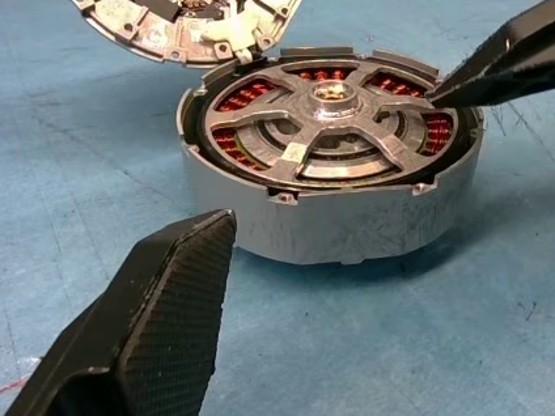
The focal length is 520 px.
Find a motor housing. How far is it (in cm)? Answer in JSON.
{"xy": [329, 212], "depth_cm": 13.3}
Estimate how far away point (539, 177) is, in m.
0.193
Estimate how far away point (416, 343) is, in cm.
13.4
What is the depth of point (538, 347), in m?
0.135
